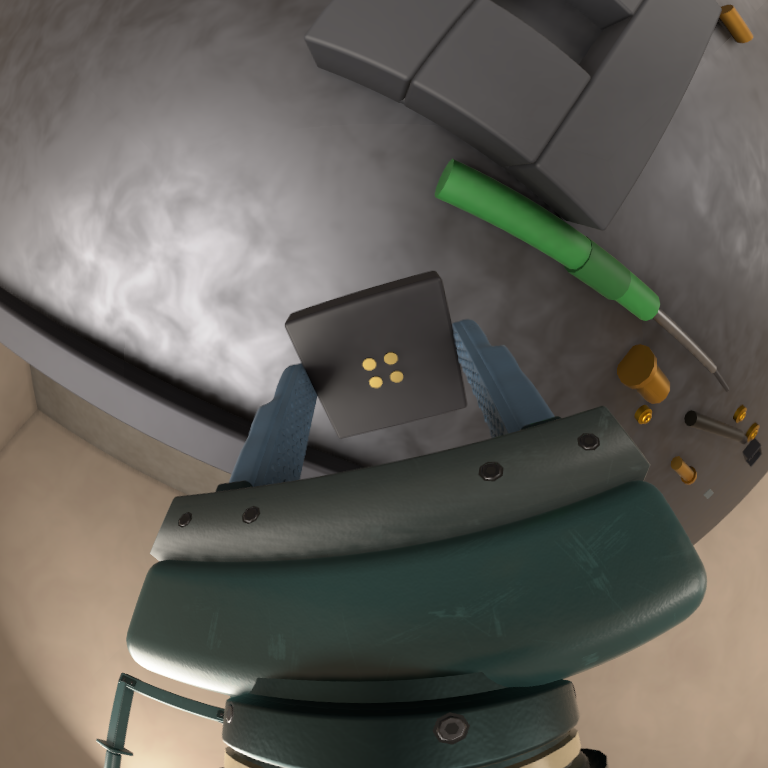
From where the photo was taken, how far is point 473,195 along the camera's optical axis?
0.215m

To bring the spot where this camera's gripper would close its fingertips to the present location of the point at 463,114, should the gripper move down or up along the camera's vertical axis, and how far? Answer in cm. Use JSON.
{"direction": "up", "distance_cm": 16.4}

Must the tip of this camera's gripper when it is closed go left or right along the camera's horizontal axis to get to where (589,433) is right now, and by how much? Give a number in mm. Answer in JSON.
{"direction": "right", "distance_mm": 42}

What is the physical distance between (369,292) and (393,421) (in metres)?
0.067

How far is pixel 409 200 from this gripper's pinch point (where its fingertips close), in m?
0.172

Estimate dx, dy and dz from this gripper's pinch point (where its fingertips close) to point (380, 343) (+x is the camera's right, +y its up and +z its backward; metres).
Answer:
(0.000, 0.007, 0.009)

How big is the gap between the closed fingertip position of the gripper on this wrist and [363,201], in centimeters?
17.0

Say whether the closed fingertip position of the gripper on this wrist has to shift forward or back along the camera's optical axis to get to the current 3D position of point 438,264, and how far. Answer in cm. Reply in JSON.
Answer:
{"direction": "forward", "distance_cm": 12.6}

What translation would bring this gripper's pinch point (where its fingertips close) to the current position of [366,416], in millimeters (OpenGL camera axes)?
(-7, -27, -13)

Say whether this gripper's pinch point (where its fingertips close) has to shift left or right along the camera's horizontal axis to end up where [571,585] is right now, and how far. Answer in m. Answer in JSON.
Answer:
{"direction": "right", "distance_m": 0.028}

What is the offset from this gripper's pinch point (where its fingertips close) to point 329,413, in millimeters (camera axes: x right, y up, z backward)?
(-26, -26, -11)

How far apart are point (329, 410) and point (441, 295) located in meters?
0.077

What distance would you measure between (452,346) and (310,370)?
6.5 cm

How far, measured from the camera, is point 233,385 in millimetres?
340

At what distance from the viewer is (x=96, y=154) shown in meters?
0.185

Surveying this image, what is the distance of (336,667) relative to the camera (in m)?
0.034

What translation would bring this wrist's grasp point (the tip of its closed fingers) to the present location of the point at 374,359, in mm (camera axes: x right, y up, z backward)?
(-3, 0, 5)

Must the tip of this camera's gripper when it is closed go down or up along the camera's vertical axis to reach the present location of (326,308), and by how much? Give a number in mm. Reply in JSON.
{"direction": "up", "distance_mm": 21}

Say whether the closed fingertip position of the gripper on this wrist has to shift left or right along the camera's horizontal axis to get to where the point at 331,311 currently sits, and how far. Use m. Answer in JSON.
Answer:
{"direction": "left", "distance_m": 0.021}

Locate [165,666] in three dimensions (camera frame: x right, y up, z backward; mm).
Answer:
(-40, -52, -36)
